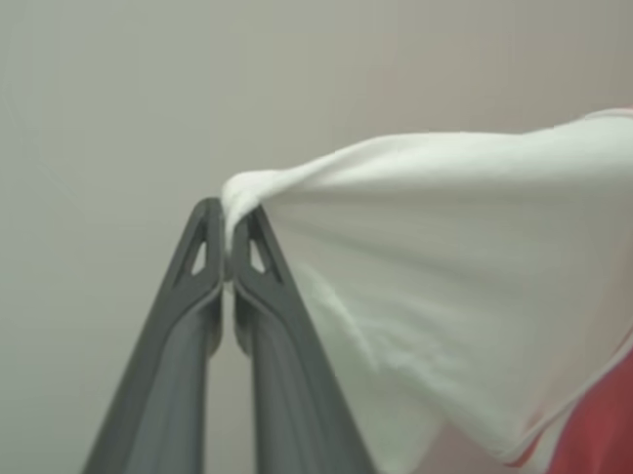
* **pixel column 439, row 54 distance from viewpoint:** 13.3 in
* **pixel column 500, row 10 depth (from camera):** 13.3 in
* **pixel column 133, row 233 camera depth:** 13.3 in
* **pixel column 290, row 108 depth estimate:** 12.6 in
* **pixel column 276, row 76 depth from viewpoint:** 12.3 in
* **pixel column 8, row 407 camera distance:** 15.2 in
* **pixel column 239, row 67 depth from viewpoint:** 11.9 in
